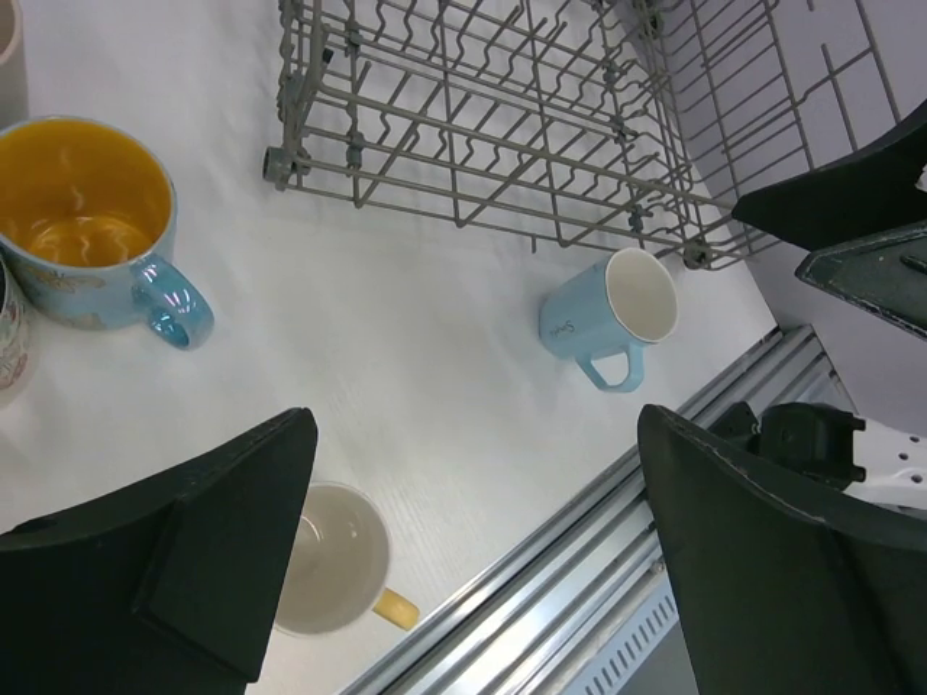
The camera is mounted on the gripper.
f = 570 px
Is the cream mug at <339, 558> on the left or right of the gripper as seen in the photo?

left

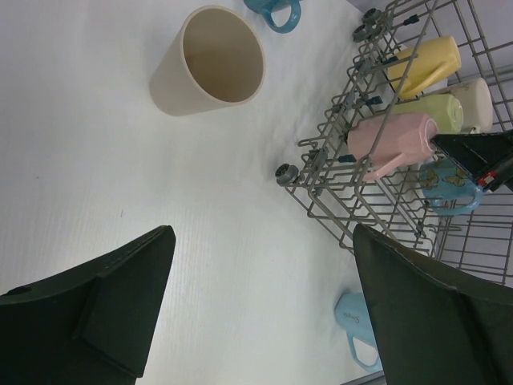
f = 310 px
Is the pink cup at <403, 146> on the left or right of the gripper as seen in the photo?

right

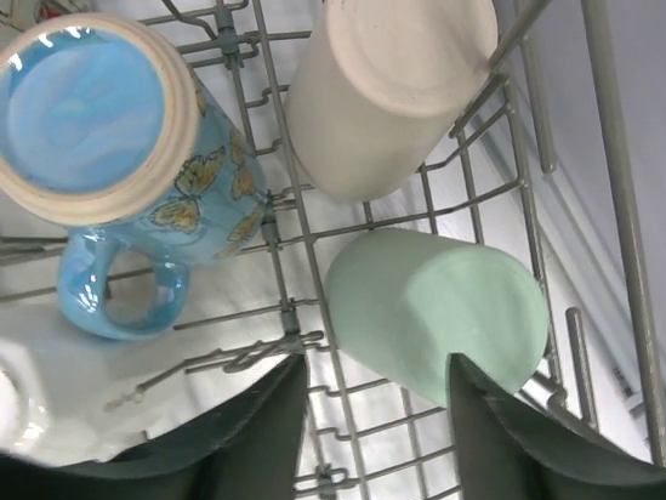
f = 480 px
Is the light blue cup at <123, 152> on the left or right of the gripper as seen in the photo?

left

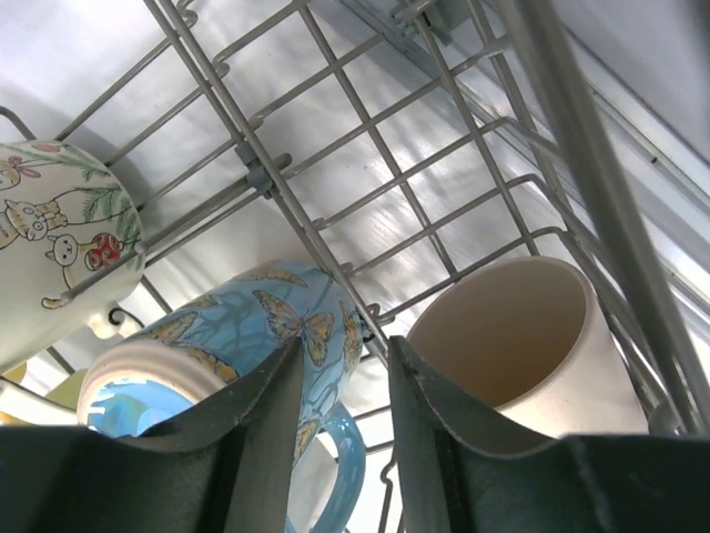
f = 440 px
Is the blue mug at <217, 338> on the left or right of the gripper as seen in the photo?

left

